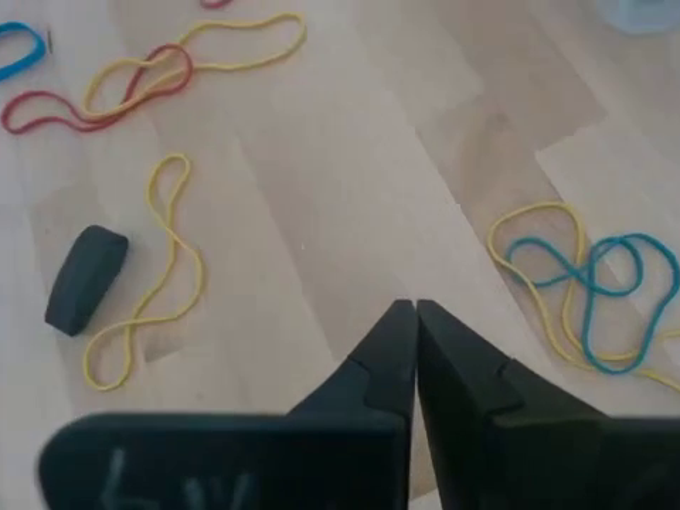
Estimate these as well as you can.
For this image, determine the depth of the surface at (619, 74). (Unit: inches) approximately 9.5 in
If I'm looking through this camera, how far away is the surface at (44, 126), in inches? approximately 12.4 in
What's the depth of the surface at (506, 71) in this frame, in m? approximately 0.257 m
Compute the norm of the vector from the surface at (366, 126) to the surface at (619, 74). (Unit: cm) approximately 14.3 cm
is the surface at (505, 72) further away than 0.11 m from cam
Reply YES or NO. YES
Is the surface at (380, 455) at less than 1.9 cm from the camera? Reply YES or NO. NO
